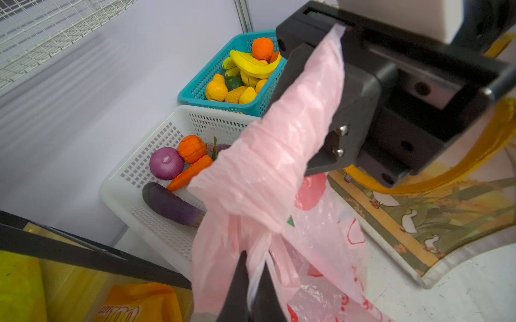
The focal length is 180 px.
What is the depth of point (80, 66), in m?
0.333
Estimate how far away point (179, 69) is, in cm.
50.2
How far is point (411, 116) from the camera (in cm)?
8.3
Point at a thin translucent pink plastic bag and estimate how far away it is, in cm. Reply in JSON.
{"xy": [291, 131], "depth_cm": 7.0}
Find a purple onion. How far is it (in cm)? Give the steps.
Pixel: (165, 162)
Opposite edges: (155, 151), (176, 176)
Apparent span = √((176 − 155)² + (176 − 151)²) = 33 px
Physical span ≈ 7.2 cm
Depth = focal length × physical span ÷ apparent span = 180 × 7.2 ÷ 33 = 39.3 cm
